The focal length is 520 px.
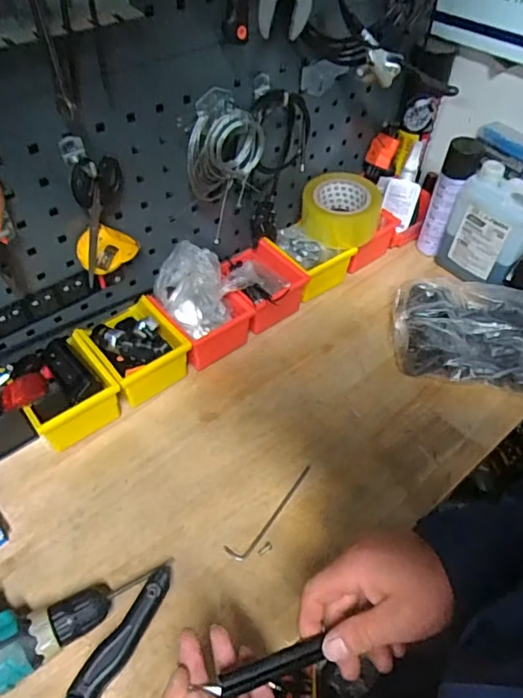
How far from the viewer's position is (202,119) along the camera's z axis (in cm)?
61.6

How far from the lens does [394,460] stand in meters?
0.649

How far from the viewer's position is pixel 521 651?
10.26 inches

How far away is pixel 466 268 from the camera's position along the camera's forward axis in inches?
33.07

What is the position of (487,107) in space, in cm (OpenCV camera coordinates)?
(35.2, -37.6, 80.6)

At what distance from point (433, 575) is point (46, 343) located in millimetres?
539

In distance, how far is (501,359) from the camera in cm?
70.2

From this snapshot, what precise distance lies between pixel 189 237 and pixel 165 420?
0.271 meters

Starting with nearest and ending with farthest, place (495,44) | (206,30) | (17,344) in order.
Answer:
(206,30)
(17,344)
(495,44)

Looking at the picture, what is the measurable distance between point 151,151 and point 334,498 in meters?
0.472

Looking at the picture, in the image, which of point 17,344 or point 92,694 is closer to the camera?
point 92,694

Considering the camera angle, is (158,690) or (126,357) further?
(126,357)

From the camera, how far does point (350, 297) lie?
2.755 feet

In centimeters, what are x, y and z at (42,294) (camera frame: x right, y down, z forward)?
(-26.9, -6.6, 63.3)

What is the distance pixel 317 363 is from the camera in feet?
2.450

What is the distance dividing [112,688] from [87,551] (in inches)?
5.27

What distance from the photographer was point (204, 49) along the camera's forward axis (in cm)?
58.2

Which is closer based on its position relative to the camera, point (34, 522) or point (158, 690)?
point (158, 690)

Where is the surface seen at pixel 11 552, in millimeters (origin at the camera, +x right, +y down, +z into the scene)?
(-270, 220, 559)

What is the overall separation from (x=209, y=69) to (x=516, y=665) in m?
0.620

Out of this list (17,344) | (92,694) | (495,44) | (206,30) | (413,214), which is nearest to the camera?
(92,694)

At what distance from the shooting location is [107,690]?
0.485m

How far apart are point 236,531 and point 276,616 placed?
0.320 ft
